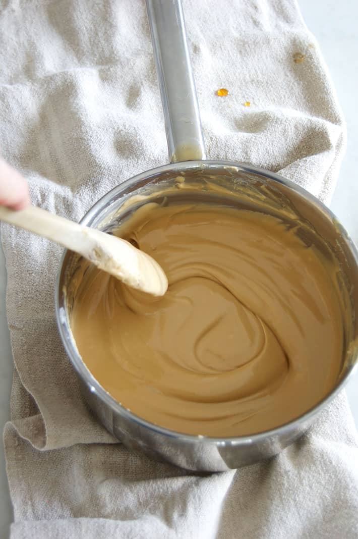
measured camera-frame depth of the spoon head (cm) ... 53.0
